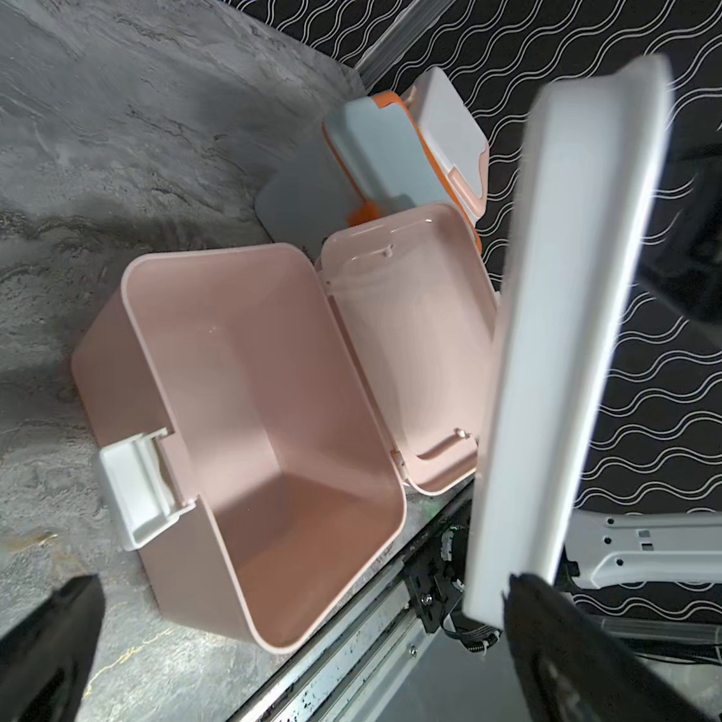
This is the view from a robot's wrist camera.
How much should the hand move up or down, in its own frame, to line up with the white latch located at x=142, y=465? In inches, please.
1.8 in down
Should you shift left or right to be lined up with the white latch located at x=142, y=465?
left
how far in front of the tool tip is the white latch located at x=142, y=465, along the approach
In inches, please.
approximately 3.9 in
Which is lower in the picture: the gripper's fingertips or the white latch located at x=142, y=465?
the gripper's fingertips
